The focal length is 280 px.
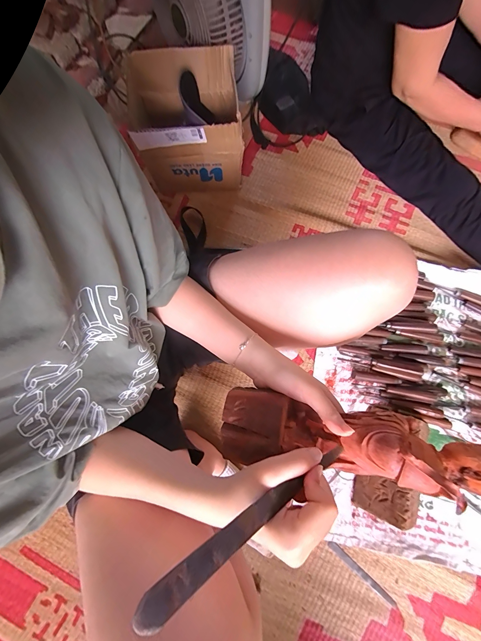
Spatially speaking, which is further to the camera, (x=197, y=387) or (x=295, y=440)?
(x=197, y=387)

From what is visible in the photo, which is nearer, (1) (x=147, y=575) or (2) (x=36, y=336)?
(2) (x=36, y=336)

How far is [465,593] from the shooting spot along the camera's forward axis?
55.4 cm

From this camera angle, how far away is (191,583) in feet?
0.610

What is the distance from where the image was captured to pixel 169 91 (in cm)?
64.1

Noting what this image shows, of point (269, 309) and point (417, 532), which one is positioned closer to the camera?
point (269, 309)

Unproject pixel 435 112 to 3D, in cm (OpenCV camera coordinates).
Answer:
(44.5, -47.4, 63.6)

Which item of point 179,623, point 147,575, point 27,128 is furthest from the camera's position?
point 147,575

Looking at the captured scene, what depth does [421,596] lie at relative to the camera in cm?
55.7

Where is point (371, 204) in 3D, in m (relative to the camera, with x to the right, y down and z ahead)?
(0.358, -0.318, 0.764)

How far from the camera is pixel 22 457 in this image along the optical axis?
0.232 metres

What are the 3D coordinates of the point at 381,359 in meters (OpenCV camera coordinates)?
(0.330, 0.091, 0.651)

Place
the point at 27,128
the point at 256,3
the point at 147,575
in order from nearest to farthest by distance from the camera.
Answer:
the point at 27,128 < the point at 147,575 < the point at 256,3

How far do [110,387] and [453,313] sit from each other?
0.774 meters

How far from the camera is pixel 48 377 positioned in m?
0.251

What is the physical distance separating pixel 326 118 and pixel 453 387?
2.440ft

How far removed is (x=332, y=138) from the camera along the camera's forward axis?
794 mm

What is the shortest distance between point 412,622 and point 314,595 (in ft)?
0.630

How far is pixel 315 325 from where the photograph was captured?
1.095 ft

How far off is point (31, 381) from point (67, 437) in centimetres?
7.1

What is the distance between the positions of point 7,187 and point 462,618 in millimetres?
955

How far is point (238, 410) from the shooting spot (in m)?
0.300

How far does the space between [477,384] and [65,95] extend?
2.808ft
